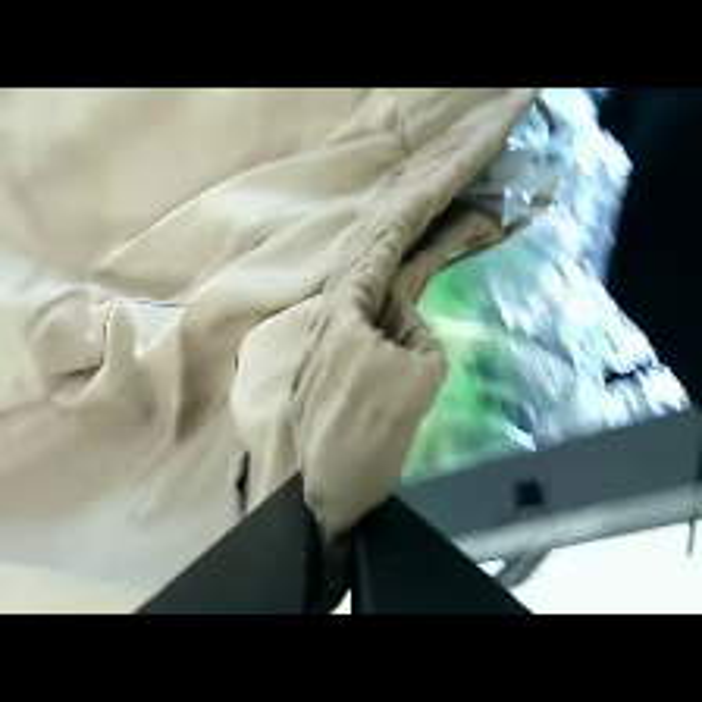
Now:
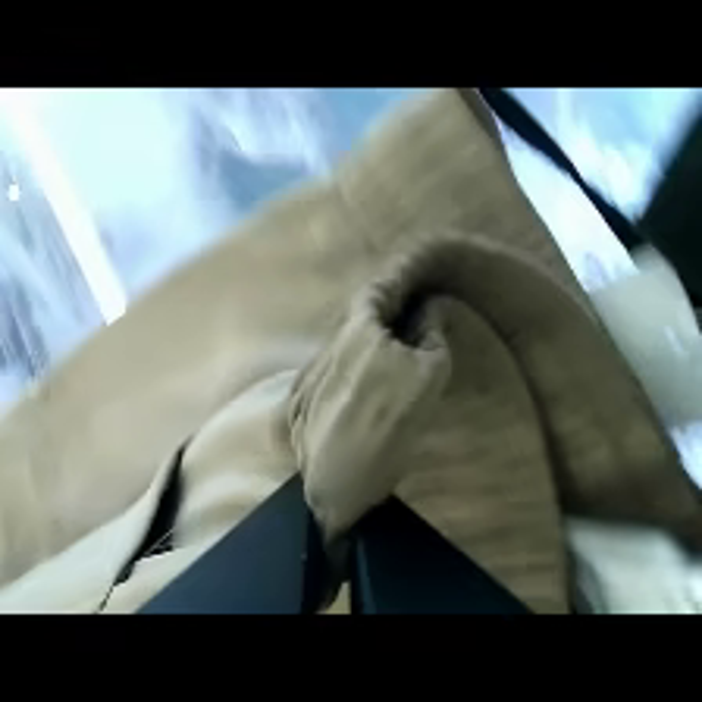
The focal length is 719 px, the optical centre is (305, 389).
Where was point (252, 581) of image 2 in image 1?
on the gripper
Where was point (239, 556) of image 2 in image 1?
on the gripper
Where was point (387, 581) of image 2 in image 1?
on the gripper
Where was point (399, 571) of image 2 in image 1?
on the gripper
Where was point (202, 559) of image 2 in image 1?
on the gripper
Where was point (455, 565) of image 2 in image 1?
on the gripper
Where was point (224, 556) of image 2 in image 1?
on the gripper
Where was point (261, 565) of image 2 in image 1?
on the gripper
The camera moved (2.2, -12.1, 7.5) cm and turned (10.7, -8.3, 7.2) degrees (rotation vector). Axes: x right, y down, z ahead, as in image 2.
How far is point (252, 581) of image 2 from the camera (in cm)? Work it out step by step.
In image 1: it moves with the camera, so can't triangulate
Depth ≈ 10.8 cm
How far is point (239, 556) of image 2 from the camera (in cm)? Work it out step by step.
In image 1: it moves with the camera, so can't triangulate
Depth ≈ 11.7 cm
